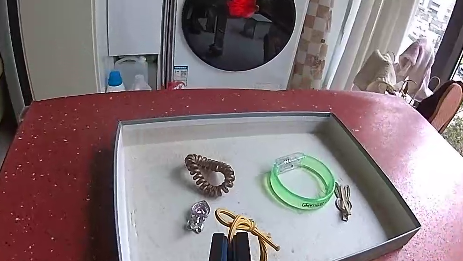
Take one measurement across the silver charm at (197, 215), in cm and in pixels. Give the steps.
Real size ≈ 3.3 cm
Edge pixels: (191, 231), (204, 200)
Apparent size = √((204 - 191)² + (231 - 200)²) = 34 px
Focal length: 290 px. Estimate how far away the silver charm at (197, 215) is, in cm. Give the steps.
Depth = focal length × real size / apparent size = 290 × 3.3 / 34 = 28.1 cm
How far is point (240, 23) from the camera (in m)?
1.133
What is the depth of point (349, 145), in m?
0.368
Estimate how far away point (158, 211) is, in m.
0.273
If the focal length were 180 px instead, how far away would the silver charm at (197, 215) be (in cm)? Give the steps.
Depth = focal length × real size / apparent size = 180 × 3.3 / 34 = 17.5 cm
